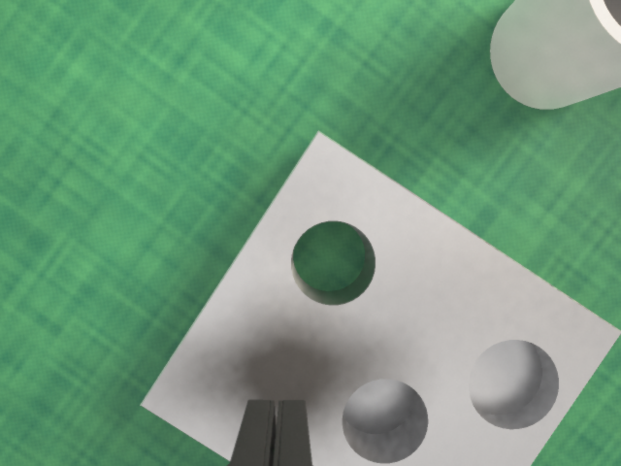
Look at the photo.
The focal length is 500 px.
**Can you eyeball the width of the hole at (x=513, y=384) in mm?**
31

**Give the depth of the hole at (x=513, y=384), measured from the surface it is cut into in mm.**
12

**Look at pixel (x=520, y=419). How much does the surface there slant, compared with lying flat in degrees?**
90

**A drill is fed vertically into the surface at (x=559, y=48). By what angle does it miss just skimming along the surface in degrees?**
0

